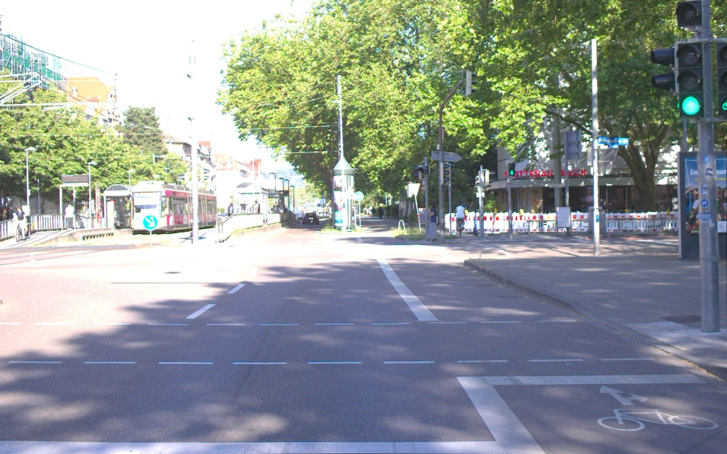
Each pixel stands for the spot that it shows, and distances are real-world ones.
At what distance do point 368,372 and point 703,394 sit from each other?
3026 millimetres

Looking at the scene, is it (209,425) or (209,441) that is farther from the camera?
(209,425)

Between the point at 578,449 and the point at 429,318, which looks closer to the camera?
the point at 578,449

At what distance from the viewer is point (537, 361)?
12695mm

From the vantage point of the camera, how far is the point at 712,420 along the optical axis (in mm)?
9449

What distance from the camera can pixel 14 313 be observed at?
18.2m

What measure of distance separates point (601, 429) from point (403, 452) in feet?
5.12

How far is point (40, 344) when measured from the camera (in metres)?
14.1

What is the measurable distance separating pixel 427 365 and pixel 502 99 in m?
60.0

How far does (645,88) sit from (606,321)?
47.6m

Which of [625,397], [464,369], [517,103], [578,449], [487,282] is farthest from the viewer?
[517,103]

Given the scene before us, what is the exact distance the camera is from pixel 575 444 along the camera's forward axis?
8.47 m

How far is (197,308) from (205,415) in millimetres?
10298

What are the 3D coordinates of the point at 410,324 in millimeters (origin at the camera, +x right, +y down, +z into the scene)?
(634, 1308, 16717)

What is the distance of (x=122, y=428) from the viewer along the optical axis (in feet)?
29.4

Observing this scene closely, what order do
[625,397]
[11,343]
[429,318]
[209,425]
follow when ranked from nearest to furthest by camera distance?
[209,425]
[625,397]
[11,343]
[429,318]

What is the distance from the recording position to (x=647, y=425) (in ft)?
30.1

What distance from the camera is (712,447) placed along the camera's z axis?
8.34 metres

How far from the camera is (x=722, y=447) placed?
8287 mm

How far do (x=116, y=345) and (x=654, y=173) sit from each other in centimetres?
6388

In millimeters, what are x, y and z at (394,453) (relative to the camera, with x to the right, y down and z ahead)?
(210, 1440, 8134)

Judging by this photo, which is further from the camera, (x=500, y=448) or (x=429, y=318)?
(x=429, y=318)

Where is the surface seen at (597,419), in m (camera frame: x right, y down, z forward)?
(1.73, 1.43, 9.48)
